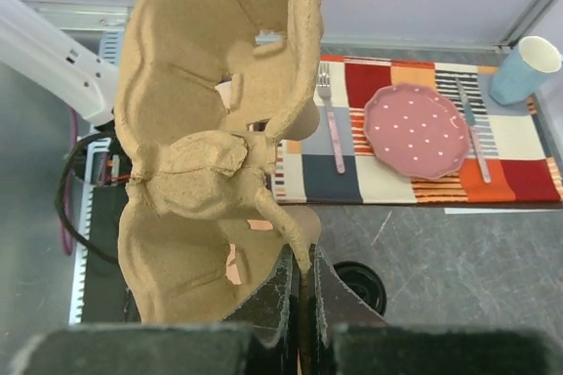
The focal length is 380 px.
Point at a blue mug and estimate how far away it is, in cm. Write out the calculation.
Position in the image: (537, 60)
Edge pixels: (506, 58), (538, 85)
Span in pixels = sqrt((538 - 506)^2 + (85 - 58)^2) = 42 px
Real span: about 7.4 cm
Depth = focal length * real span / span in pixels = 380 * 7.4 / 42 = 67.0 cm
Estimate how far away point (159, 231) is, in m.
0.16
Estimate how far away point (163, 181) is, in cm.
14.4
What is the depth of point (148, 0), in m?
0.16
